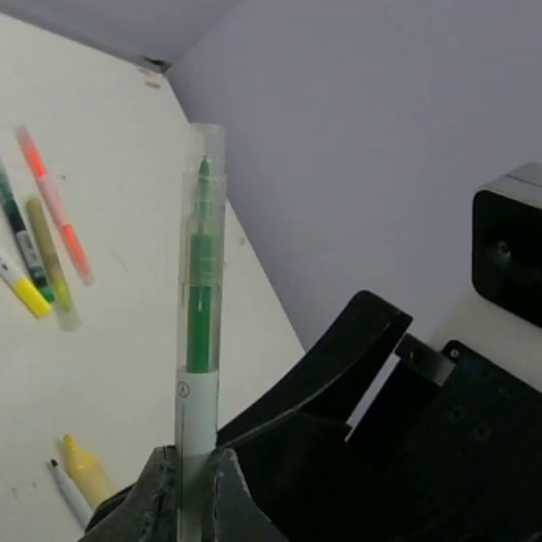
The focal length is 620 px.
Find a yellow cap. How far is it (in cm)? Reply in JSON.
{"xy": [24, 288], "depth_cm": 44.8}
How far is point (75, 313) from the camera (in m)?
0.482
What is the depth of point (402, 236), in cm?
75.5
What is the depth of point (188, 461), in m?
0.133
